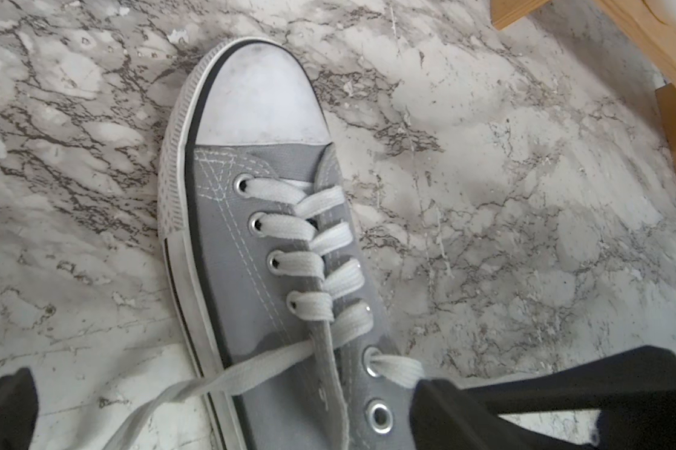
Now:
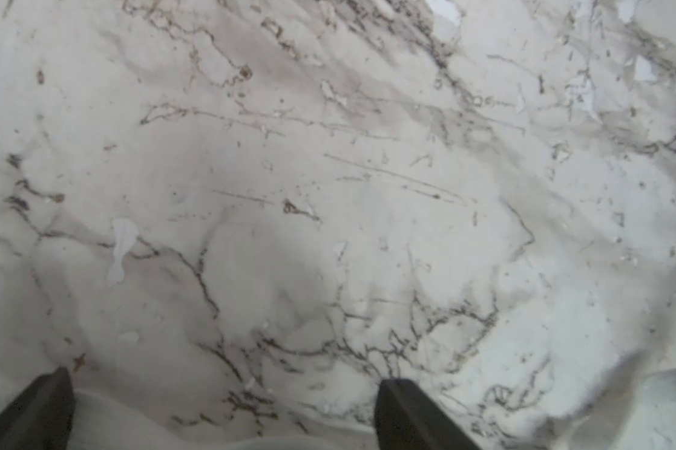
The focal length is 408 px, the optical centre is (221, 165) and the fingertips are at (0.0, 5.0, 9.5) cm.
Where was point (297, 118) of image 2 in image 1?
[98, 330]
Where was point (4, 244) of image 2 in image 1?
out of view
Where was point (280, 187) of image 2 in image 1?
[93, 389]
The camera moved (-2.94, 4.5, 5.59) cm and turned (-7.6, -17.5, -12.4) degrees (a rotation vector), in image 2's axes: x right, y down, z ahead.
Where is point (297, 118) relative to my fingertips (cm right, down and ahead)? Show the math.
In image 1: (98, 330)
Lens distortion: small, but non-square pixels can throw off triangulation
Estimated depth ~ 12.0 cm
Right of the camera = (x - centre x) * depth / focal length = (297 - 221) * 12.0 / 408 = 2.2 cm
Down from the camera = (y - centre y) * depth / focal length = (118 - 165) * 12.0 / 408 = -1.4 cm
From the fingertips = (right, down, depth) - fingertips = (2.2, -1.4, 12.0) - (0.0, 5.0, 9.5) = (2.2, -6.4, 2.5) cm
Between the fingers? no
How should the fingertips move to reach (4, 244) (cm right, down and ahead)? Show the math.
In image 1: out of view, so can't triangulate
Estimated depth ~ 10.0 cm
Right of the camera = (x - centre x) * depth / focal length = (4 - 221) * 10.0 / 408 = -5.3 cm
Down from the camera = (y - centre y) * depth / focal length = (244 - 165) * 10.0 / 408 = 1.9 cm
From the fingertips = (right, down, depth) - fingertips = (-5.3, 1.9, 10.0) - (0.0, 5.0, 9.5) = (-5.3, -3.1, 0.5) cm
Between the fingers? no
